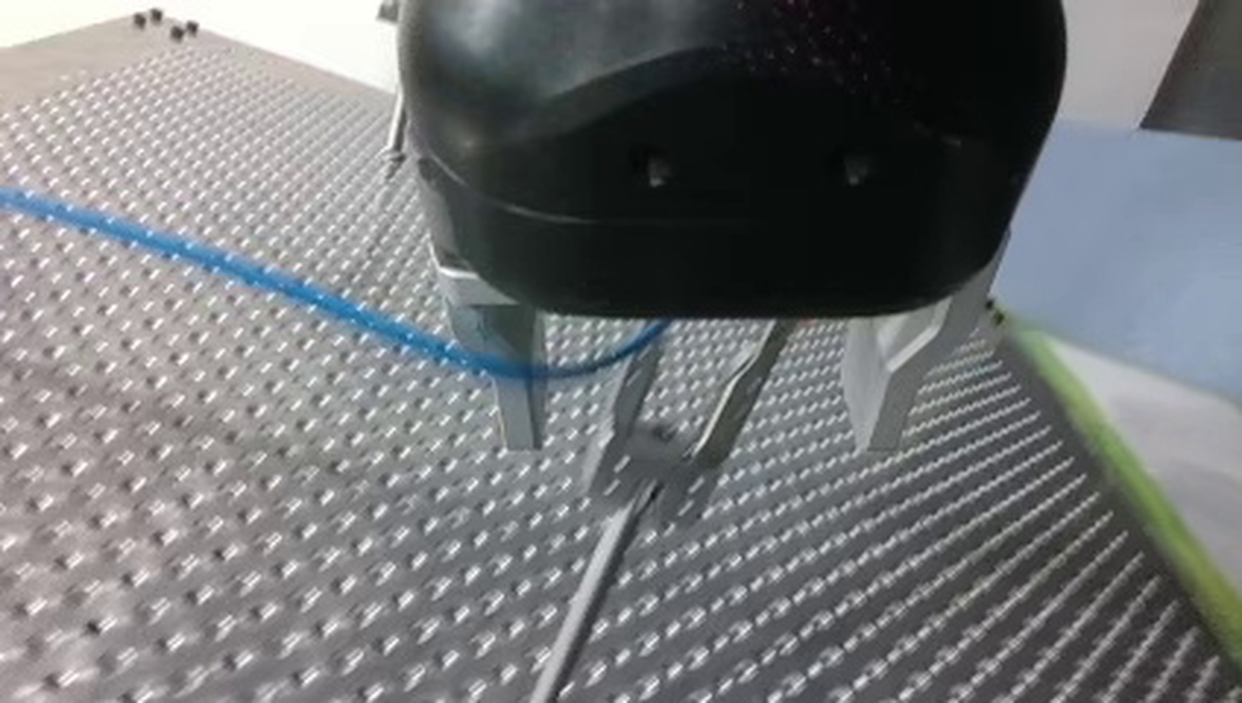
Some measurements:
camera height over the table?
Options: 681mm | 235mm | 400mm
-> 235mm
